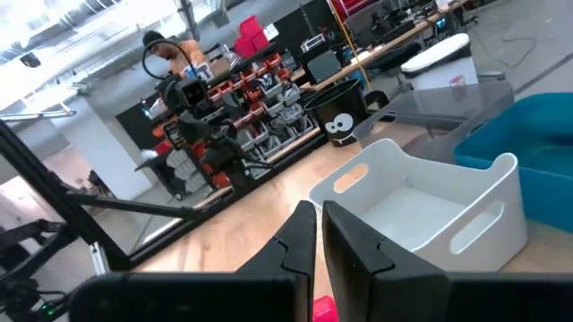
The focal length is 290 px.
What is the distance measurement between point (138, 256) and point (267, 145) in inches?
70.58

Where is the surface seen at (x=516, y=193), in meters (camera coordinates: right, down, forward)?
(0.182, 0.025, 0.229)

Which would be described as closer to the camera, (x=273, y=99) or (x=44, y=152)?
(x=273, y=99)

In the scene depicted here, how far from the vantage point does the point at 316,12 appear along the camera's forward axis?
4.155 meters

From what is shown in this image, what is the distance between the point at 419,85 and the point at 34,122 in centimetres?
484.6

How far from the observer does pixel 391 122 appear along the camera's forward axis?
0.510 meters

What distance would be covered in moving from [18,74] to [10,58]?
24.7 cm

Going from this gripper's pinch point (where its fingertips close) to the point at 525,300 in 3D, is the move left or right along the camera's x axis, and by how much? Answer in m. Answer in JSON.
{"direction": "right", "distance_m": 0.018}

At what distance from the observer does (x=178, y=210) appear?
72.6 cm

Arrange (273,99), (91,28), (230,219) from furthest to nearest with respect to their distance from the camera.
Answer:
(91,28)
(273,99)
(230,219)

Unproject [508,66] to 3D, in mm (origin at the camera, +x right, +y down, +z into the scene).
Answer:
(2011, -881, 2620)

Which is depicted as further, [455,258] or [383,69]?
[383,69]

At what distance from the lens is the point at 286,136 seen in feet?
7.970

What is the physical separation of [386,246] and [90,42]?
4623 mm

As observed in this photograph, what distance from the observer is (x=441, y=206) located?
0.340 meters

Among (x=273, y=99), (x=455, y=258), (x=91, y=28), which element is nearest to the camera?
(x=455, y=258)

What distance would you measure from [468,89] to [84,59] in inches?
183.69

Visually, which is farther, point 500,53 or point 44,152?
point 44,152

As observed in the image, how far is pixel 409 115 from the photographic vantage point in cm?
51.2

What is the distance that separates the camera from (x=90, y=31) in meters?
3.574

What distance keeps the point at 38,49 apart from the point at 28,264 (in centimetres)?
401.1

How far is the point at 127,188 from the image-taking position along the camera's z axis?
4364 millimetres

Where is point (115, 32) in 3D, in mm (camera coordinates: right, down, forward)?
(-2205, -1662, 3655)

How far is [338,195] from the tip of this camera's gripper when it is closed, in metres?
0.290

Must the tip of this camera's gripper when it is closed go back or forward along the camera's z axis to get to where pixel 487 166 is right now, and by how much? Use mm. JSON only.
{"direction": "forward", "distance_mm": 159}

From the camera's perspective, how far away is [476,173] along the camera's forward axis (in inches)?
10.87

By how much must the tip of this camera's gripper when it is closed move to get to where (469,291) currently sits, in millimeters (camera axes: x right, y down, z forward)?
(11, -3, -75)
